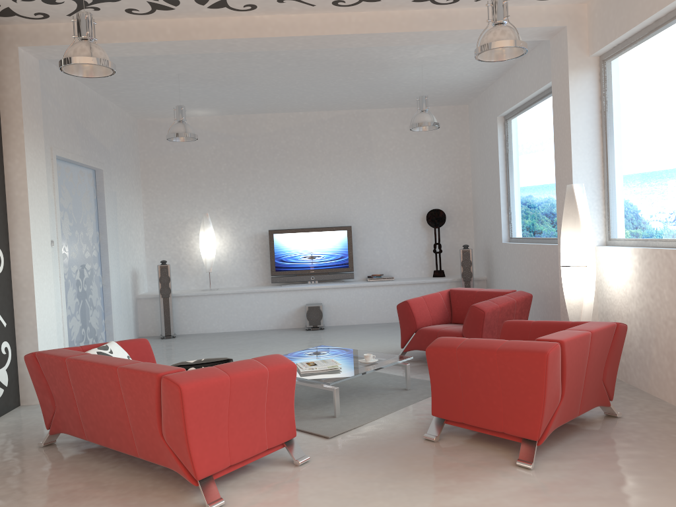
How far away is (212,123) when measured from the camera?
31.8ft

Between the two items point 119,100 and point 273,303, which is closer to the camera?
point 119,100

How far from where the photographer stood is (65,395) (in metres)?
3.90

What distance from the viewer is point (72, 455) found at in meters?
4.07

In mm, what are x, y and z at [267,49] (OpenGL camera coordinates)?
(-703, 2016, -5795)

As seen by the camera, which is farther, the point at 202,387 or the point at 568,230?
the point at 568,230

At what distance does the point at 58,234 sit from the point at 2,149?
1.27m

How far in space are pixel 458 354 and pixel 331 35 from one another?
3.28 metres

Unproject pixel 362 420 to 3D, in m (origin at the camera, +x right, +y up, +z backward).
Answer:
(0.18, -1.28, -4.49)

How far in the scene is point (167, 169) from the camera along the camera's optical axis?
967 centimetres

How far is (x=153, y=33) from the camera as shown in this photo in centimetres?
539

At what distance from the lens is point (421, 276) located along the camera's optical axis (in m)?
9.89

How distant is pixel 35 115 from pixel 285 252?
462cm

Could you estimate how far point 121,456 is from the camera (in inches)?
158

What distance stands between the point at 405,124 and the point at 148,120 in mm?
4261

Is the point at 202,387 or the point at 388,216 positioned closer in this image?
the point at 202,387

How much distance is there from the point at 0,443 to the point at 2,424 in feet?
1.86

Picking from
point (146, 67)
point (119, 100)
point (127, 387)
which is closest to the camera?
point (127, 387)

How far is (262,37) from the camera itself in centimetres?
545

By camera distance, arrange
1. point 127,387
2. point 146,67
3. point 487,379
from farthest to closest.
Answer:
point 146,67
point 487,379
point 127,387

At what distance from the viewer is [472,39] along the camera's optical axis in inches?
228

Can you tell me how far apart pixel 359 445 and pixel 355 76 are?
5.18 meters

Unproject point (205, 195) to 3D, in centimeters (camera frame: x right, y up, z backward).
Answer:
(-219, 97, -971)
